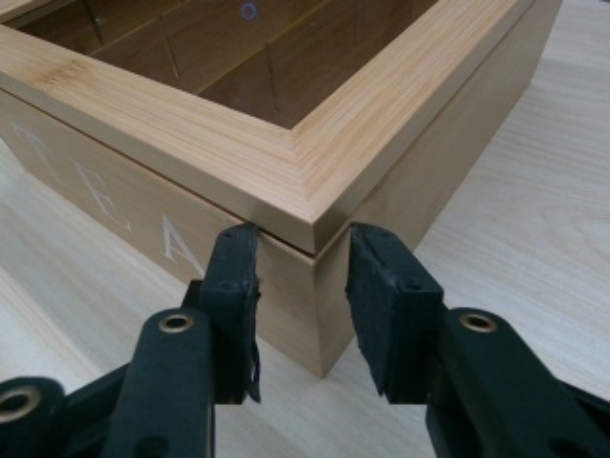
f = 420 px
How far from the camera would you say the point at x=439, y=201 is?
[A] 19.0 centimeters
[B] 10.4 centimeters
A
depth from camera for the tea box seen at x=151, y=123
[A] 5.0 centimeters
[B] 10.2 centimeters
B
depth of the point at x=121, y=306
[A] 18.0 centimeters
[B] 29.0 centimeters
A
